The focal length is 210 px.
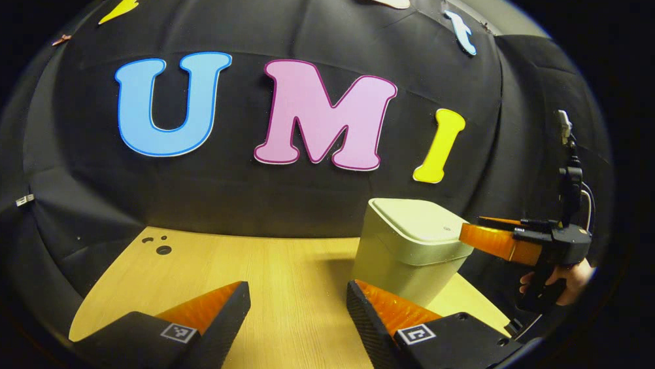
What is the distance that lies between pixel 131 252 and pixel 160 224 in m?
0.15

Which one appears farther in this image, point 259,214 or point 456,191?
point 456,191

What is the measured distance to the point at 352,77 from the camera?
0.48m

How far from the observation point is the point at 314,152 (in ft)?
1.75

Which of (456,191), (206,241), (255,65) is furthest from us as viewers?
(456,191)

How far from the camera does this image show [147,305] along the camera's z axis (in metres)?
0.25

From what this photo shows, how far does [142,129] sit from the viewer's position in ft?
1.13

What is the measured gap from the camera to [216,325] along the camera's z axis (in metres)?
0.07

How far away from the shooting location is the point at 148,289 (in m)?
0.29

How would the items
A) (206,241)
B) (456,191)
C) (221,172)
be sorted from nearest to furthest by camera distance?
(221,172) < (206,241) < (456,191)

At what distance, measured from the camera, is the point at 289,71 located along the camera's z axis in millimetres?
424

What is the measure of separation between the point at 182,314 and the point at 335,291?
1.540 feet

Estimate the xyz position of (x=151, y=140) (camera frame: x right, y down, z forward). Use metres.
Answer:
(-0.420, -0.128, 0.366)

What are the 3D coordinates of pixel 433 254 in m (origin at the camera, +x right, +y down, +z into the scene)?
(0.166, 0.117, 0.275)

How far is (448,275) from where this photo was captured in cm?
32.6

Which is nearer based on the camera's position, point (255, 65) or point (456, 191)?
point (255, 65)

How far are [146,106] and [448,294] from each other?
100.2 cm

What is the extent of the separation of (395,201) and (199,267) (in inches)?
21.08

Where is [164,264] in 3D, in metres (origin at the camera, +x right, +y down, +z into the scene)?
(-0.434, 0.249, 0.399)

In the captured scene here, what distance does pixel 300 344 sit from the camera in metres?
0.29

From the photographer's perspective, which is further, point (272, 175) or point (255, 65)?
point (272, 175)

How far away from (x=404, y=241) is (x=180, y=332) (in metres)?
0.29

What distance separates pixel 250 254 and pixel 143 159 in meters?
0.43
